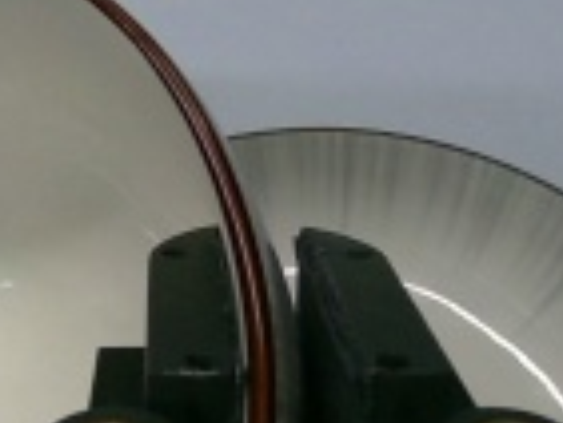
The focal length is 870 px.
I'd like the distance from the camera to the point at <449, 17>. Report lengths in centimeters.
About 26.3 centimeters.
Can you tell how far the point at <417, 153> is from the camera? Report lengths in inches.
About 8.1 inches from the camera.
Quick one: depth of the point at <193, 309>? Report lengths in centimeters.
I'd estimate 8.5 centimeters.
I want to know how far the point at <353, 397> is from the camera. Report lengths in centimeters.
The point at <353, 397> sits about 7.7 centimeters away.
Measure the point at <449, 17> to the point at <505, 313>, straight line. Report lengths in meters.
I get 0.101 meters.
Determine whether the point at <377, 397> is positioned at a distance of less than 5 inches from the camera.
yep
